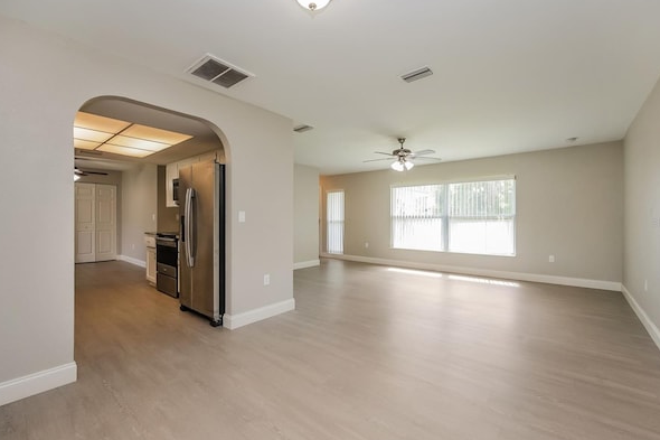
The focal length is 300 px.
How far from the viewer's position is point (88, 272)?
6795mm

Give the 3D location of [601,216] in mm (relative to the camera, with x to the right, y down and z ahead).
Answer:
(4905, -58, 5264)

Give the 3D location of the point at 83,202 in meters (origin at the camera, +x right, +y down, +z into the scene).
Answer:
(-6.76, -0.49, 8.25)

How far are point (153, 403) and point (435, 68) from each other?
11.4 ft

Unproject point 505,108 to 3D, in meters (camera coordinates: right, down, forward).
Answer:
(2.18, -1.39, 3.66)

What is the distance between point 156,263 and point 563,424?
5825 millimetres

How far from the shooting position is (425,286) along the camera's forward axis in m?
5.49

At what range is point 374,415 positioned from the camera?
6.17 feet

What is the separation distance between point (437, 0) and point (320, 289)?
4402 millimetres

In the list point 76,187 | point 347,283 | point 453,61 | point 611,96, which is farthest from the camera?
point 76,187

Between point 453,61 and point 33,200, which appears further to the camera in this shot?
point 453,61

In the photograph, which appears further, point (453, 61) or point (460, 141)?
point (460, 141)

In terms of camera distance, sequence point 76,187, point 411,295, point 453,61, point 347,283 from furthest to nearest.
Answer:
point 76,187, point 347,283, point 411,295, point 453,61

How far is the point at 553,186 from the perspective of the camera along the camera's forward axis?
18.8 feet

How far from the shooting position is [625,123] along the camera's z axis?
4236 mm

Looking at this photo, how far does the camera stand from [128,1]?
75.5 inches

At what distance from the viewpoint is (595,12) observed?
196cm

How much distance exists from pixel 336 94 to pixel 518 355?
3.18 meters

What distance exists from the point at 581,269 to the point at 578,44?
478cm

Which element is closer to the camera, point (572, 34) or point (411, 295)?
point (572, 34)

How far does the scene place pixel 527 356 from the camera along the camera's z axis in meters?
2.67

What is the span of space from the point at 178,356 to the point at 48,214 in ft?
5.08

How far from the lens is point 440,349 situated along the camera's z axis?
112 inches
